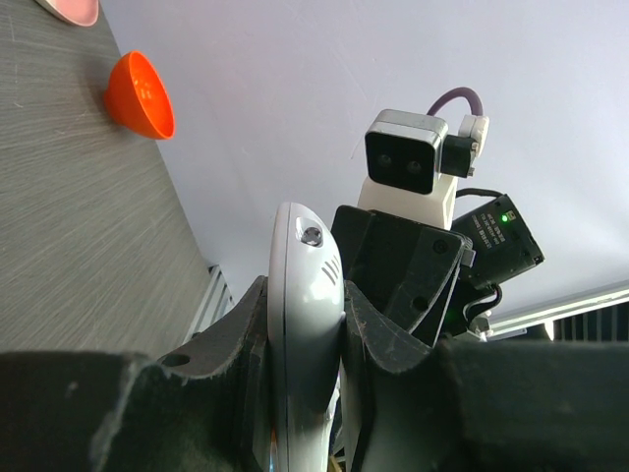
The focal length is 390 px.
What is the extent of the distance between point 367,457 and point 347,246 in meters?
0.15

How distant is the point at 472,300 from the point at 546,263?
0.62 m

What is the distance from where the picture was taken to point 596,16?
2.058 ft

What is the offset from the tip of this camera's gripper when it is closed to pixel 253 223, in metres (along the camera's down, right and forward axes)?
(-0.045, -0.112, 0.567)

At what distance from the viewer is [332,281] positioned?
0.308ft

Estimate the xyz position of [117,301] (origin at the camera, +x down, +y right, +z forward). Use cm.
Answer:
(6.6, -20.6, 39.9)

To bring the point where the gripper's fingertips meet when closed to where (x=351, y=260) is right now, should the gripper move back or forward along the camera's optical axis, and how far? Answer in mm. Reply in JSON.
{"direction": "forward", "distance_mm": 69}

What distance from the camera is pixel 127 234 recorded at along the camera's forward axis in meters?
0.45

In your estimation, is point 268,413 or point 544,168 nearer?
point 268,413

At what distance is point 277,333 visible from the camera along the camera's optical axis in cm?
8.6

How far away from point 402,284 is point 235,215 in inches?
21.43

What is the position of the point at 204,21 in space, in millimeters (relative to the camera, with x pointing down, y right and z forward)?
(-336, -171, 592)

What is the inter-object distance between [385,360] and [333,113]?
0.63 meters

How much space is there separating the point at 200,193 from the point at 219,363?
65.1 centimetres

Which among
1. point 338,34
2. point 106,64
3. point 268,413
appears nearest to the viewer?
point 268,413

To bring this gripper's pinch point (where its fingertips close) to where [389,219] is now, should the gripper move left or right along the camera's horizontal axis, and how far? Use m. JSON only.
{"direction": "right", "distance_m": 0.046}

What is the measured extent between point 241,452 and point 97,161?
44.9cm

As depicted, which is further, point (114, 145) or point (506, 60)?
point (506, 60)

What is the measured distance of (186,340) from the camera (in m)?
0.53

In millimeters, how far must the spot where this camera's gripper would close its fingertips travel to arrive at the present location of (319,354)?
60

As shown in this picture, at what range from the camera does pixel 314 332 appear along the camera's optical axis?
8.8 centimetres

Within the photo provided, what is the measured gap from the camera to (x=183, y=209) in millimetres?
658

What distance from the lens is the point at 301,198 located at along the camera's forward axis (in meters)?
0.71

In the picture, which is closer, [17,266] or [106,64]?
[17,266]

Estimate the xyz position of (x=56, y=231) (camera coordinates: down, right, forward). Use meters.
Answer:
(-0.006, -0.229, 0.338)

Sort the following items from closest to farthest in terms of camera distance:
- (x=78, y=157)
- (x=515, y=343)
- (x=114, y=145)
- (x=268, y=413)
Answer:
(x=515, y=343) < (x=268, y=413) < (x=78, y=157) < (x=114, y=145)

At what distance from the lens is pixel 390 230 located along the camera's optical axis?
22.2 centimetres
